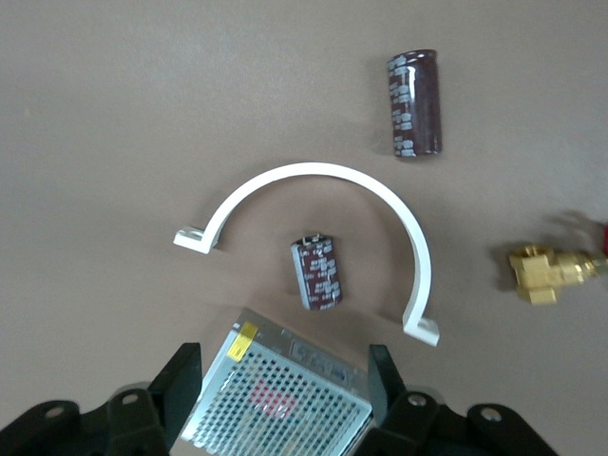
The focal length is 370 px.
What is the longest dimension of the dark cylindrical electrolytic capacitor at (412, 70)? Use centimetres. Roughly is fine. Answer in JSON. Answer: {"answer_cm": 6}
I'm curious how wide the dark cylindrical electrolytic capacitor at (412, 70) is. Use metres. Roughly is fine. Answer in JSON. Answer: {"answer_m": 0.03}
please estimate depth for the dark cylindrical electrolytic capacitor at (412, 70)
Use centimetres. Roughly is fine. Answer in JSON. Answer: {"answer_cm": 22}
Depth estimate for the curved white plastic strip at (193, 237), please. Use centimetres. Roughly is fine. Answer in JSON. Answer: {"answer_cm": 25}
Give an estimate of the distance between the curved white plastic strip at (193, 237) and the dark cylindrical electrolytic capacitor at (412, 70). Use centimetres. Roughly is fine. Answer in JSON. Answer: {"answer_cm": 18}
